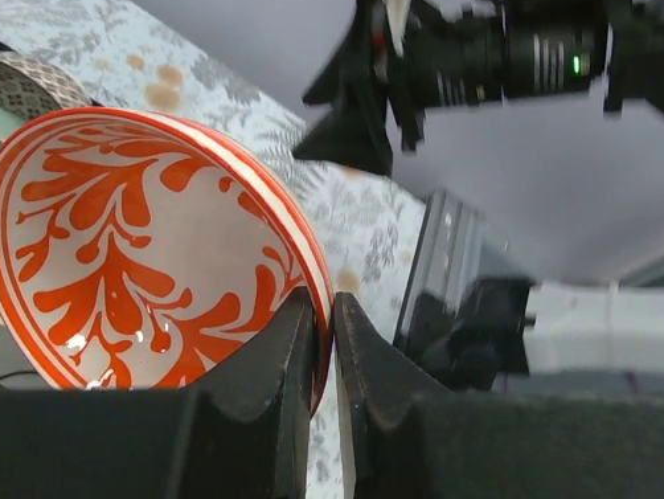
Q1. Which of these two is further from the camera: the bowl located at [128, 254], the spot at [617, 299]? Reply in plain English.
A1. The spot at [617, 299].

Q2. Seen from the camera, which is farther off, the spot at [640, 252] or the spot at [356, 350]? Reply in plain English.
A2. I'd go with the spot at [640, 252].

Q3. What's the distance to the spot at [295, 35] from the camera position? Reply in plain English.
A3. Around 63.1 centimeters.

